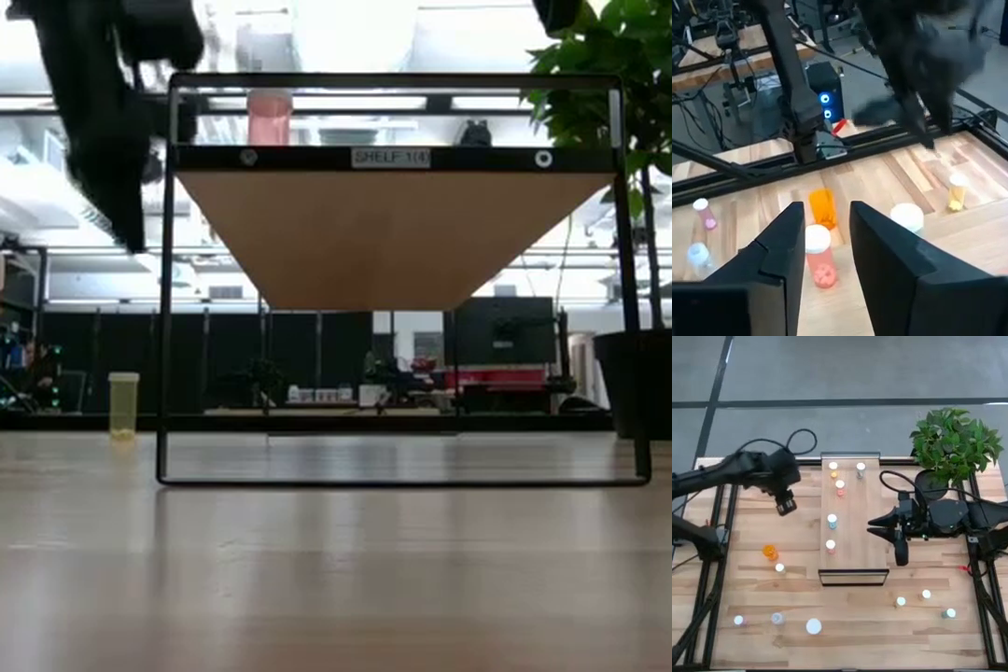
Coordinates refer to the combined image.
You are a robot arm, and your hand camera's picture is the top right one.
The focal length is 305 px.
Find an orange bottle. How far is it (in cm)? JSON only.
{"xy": [821, 207], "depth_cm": 52.0}
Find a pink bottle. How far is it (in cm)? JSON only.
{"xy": [820, 259], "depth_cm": 25.8}
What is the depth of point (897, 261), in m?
0.07
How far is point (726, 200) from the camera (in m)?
0.66
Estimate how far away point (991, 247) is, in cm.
28.2
